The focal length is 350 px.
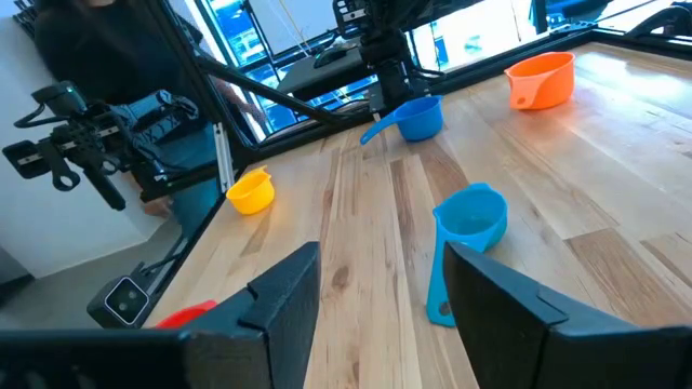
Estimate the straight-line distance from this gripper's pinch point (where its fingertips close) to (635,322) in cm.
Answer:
20.0

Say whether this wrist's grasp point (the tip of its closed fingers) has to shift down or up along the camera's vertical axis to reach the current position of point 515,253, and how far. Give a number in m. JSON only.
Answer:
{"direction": "down", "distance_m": 0.029}

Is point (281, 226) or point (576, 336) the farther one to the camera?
point (281, 226)

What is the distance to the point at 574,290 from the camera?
0.245 m

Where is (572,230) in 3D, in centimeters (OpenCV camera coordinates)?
(18.3, 2.9, 28.9)

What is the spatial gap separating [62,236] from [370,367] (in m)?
3.636

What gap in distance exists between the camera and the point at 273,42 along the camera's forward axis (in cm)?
357.0

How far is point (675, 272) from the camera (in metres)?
0.228

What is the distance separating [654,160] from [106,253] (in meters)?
3.669

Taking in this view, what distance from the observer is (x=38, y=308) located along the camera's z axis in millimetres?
2627

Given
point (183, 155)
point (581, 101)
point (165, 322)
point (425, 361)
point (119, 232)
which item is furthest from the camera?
point (119, 232)

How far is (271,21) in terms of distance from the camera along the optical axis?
11.348 ft

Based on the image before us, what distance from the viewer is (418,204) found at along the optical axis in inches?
15.97

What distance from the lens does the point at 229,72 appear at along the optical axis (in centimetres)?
68.4

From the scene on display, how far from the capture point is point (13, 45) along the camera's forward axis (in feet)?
7.626

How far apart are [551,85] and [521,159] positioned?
140 mm

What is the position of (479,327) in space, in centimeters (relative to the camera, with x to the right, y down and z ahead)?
(3.0, 3.1, 8.3)

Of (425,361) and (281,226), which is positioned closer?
(425,361)

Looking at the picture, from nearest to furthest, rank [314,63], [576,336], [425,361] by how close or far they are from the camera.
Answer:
[576,336]
[425,361]
[314,63]

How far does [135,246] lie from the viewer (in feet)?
9.828

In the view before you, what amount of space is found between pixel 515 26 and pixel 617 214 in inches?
150.11

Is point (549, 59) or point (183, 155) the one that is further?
point (183, 155)

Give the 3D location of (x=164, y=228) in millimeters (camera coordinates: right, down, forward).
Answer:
(-1686, 289, 3119)

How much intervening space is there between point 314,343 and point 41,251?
378.1 cm

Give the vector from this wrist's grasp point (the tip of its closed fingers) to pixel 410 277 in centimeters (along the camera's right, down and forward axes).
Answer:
(4.1, 5.4, 20.6)

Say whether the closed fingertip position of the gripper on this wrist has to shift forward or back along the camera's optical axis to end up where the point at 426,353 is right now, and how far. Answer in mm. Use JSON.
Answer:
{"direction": "forward", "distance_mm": 137}

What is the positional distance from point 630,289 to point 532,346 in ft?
0.749
